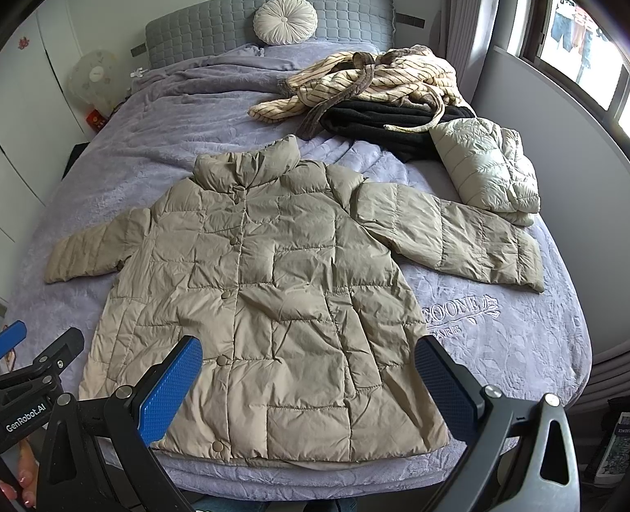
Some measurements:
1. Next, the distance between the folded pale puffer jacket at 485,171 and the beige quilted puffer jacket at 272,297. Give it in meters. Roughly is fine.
0.45
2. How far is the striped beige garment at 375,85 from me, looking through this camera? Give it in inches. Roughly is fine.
20
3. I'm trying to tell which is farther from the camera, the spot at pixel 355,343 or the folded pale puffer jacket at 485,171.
folded pale puffer jacket at 485,171
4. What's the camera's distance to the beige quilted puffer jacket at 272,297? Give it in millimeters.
334
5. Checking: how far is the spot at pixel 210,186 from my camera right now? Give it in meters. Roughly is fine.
0.46
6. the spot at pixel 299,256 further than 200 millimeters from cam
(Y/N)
Y
